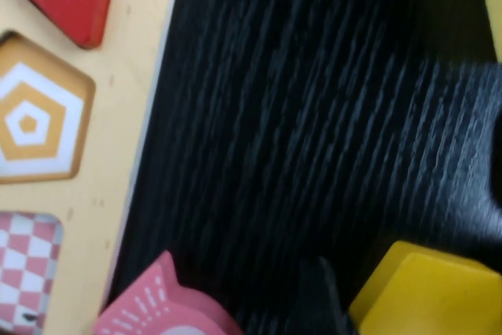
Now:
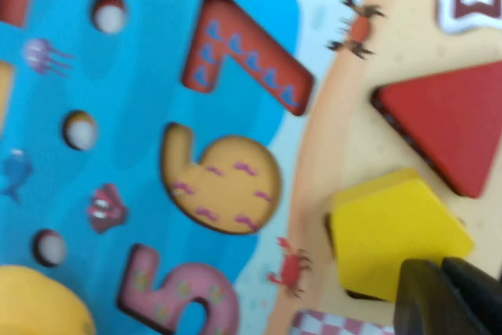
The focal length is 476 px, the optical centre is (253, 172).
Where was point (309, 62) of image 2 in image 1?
out of view
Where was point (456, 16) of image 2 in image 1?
out of view
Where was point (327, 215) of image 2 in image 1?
out of view
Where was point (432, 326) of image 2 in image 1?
on the gripper
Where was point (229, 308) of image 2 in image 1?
out of view
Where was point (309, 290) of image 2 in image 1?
out of view
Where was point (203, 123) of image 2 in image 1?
out of view
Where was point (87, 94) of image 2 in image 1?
out of view
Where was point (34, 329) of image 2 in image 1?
out of view
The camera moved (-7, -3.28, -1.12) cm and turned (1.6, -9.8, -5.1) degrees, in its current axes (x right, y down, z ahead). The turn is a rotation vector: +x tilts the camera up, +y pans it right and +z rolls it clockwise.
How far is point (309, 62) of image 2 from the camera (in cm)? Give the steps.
In image 1: out of view, so can't triangulate
Depth ≈ 13.0 cm
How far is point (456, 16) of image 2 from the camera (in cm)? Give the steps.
In image 1: out of view, so can't triangulate
Depth ≈ 12.2 cm
